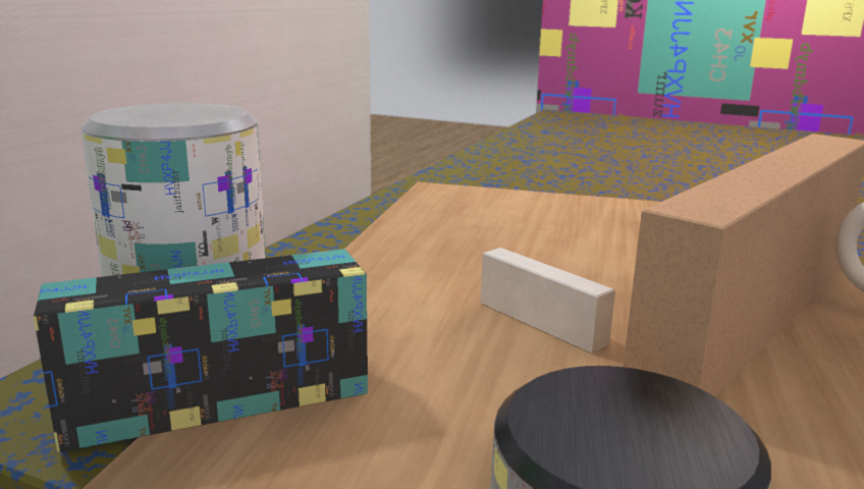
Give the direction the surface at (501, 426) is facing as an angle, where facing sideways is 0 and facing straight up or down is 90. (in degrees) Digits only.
45
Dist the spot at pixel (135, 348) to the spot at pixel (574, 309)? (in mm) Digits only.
198
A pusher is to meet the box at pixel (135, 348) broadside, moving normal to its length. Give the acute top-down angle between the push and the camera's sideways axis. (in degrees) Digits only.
67
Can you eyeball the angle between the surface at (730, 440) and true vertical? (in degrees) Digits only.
90
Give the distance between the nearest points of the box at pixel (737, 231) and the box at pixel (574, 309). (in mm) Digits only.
24
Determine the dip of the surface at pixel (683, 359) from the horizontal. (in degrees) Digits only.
90
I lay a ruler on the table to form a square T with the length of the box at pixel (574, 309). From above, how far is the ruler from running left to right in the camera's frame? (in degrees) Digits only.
41
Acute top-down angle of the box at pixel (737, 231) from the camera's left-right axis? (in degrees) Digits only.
49
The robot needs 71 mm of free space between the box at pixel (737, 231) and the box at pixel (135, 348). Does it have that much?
Yes
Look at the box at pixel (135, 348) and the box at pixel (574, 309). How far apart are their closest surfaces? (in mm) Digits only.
95
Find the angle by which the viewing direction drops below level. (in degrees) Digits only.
19
